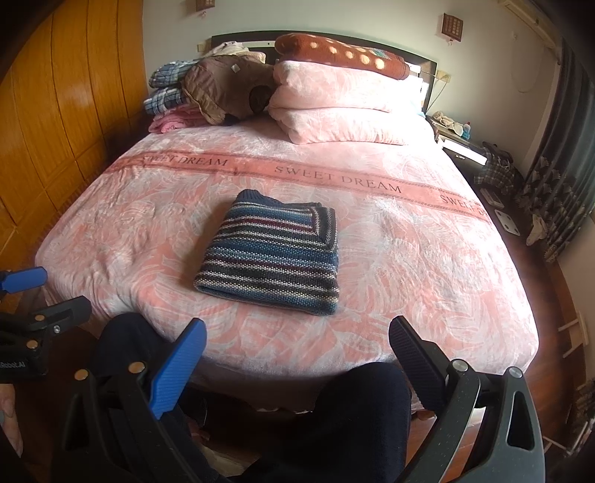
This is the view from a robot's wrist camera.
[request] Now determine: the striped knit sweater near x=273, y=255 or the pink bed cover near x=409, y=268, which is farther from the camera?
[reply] the pink bed cover
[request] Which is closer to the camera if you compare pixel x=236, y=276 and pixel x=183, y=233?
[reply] pixel x=236, y=276
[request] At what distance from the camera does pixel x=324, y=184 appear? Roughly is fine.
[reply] approximately 66 cm
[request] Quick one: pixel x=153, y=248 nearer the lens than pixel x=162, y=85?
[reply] yes
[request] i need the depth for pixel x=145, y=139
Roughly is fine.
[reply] approximately 91 cm
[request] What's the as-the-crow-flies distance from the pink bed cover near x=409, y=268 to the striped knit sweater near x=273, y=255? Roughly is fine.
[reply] approximately 31 cm
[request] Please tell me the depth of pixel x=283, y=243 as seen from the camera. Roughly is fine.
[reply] approximately 43 cm
